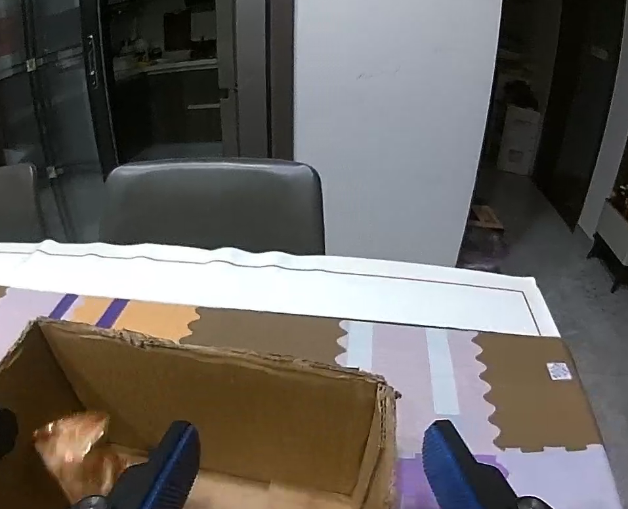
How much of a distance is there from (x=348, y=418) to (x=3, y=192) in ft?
2.894

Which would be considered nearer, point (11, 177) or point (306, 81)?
point (11, 177)

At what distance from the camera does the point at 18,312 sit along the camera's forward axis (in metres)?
0.456

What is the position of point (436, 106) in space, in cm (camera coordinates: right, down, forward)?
(36.7, -46.1, 114.0)

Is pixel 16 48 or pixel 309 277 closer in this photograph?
pixel 309 277

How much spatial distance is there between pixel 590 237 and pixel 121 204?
2.497 metres

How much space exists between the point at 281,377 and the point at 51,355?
0.171 metres

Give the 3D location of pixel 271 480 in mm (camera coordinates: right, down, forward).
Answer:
(-32, 168, 269)

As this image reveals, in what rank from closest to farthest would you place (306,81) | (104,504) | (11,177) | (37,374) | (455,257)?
(104,504)
(37,374)
(11,177)
(306,81)
(455,257)

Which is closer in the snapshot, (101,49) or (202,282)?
(202,282)

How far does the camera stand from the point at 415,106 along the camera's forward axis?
3.767 feet

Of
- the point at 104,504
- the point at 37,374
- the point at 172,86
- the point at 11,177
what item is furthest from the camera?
the point at 172,86

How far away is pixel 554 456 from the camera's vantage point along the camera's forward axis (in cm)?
29.4

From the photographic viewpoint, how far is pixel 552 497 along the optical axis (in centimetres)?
25.9

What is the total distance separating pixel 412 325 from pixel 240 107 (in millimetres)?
1236

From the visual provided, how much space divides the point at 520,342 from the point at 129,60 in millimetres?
3730

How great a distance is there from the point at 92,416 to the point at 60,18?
64.41 inches

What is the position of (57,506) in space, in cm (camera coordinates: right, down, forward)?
(-19.4, 17.8, 21.2)

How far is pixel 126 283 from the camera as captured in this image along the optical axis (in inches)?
20.22

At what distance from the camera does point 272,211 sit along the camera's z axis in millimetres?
592

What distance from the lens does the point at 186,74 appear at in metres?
2.991

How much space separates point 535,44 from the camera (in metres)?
2.758

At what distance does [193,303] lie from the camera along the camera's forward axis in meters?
0.479
